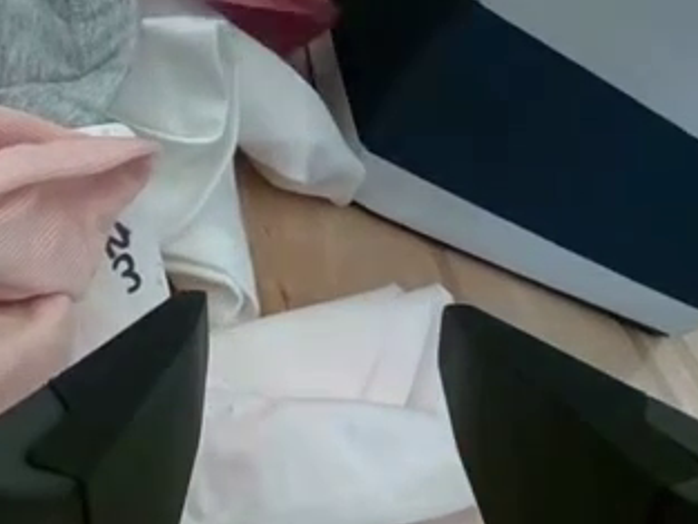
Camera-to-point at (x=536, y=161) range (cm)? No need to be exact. 26
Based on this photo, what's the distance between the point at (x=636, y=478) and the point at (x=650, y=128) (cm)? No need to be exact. 21
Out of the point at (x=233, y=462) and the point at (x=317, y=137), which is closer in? point at (x=233, y=462)
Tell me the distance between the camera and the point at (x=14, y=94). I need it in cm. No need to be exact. 15
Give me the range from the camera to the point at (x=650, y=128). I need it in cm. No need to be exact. 25
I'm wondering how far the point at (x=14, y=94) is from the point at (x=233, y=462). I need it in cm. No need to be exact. 9
